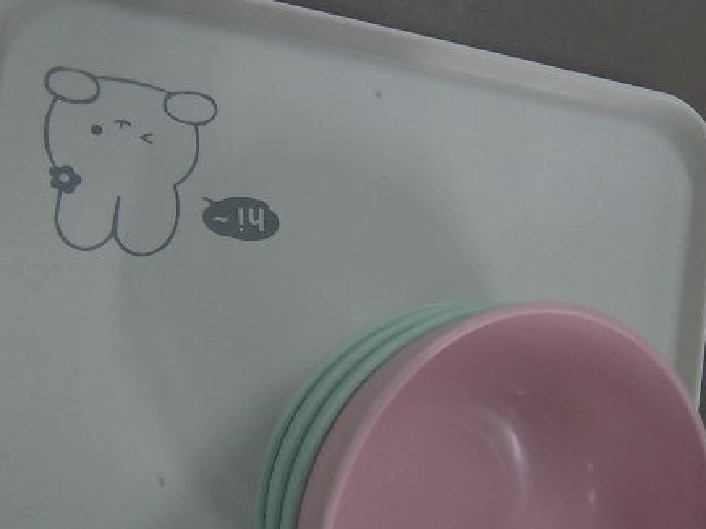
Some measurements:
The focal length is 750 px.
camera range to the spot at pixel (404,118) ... 30 centimetres
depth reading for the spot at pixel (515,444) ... 28 centimetres
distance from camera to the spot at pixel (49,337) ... 26 centimetres
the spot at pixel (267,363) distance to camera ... 29 centimetres
